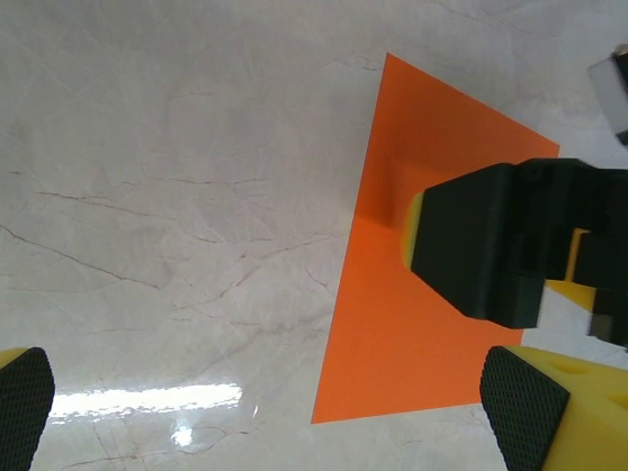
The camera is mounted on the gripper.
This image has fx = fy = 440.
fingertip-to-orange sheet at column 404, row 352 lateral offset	right: 3.2 inches
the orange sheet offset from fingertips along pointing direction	4.7 inches
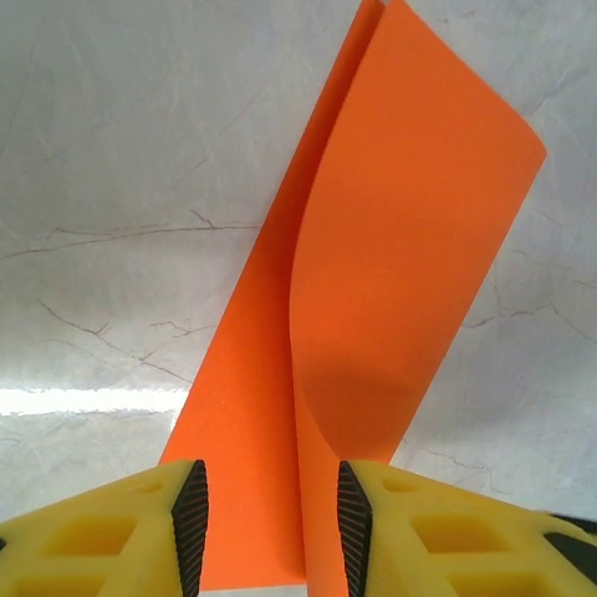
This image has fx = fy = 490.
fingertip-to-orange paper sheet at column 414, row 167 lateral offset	right: 1.8 inches
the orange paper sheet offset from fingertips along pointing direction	3.5 inches
